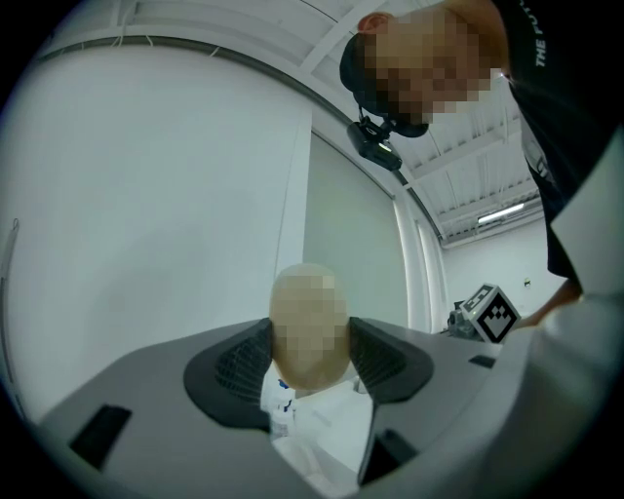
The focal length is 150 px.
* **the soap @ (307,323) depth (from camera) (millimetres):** 81
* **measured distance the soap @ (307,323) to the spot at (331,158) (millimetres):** 1392
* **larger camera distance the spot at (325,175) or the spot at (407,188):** spot at (407,188)
